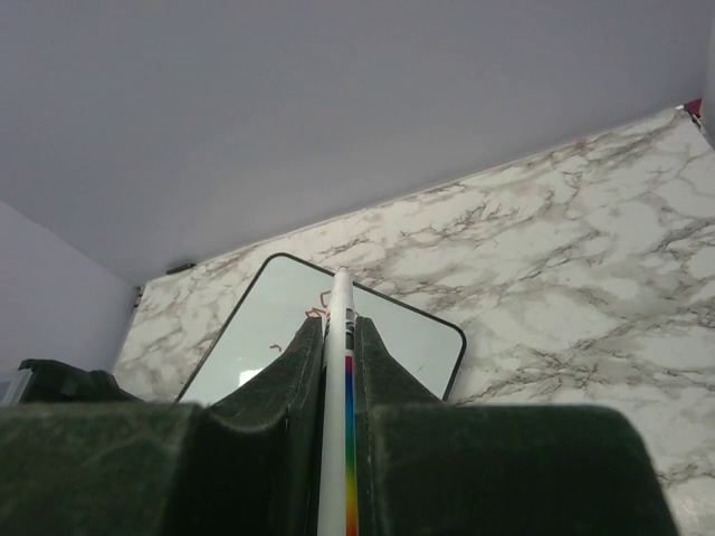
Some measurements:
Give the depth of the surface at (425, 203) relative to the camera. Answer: ~30.9in
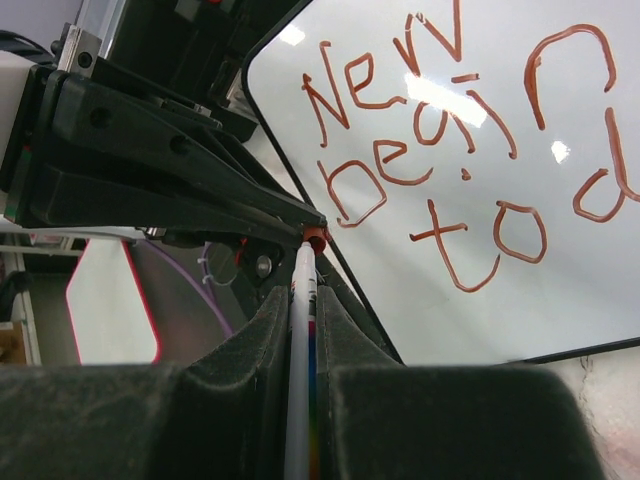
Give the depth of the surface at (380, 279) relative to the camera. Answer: ~12.2in
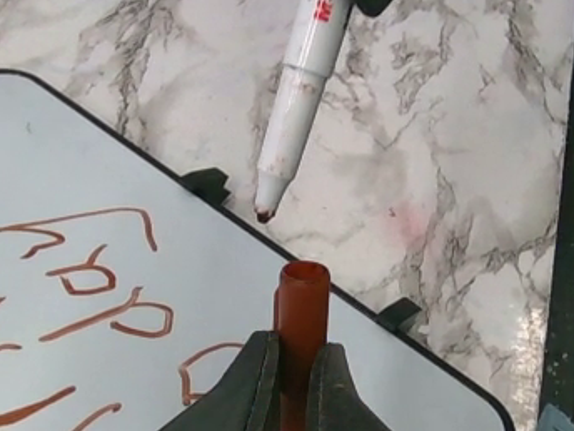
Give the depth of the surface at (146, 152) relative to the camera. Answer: ~17.1in
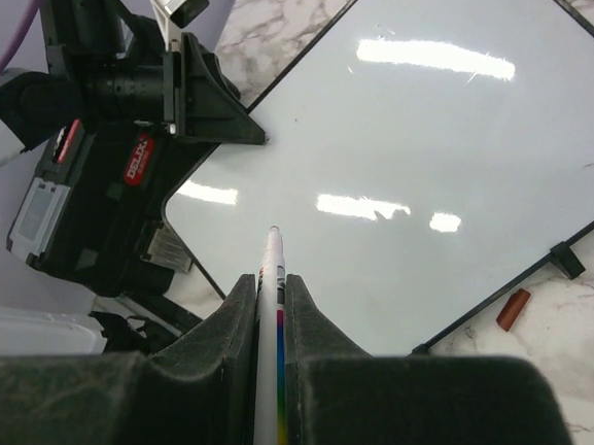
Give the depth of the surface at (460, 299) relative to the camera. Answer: ~14.9in
